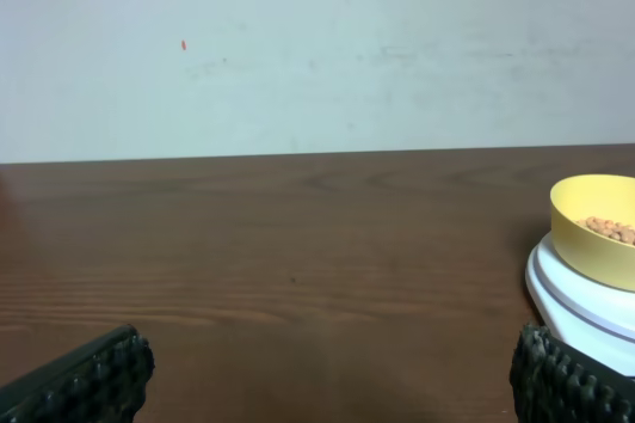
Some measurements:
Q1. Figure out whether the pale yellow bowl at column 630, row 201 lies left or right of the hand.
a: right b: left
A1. a: right

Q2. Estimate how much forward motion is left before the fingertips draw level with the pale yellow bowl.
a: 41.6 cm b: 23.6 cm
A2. b: 23.6 cm

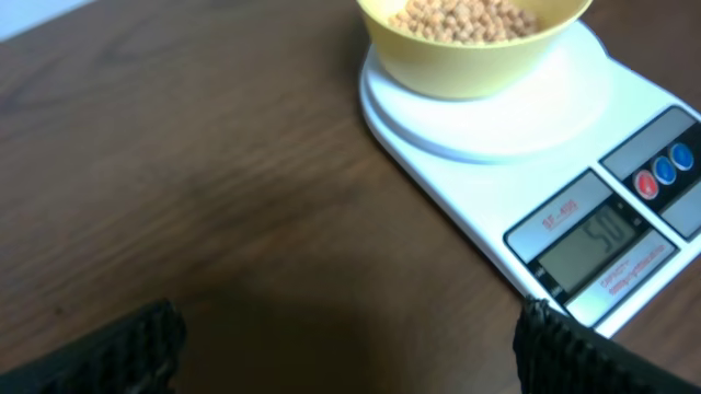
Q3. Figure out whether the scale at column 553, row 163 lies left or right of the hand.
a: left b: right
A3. b: right

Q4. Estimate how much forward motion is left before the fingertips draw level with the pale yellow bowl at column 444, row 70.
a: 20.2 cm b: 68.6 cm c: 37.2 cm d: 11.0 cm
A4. d: 11.0 cm

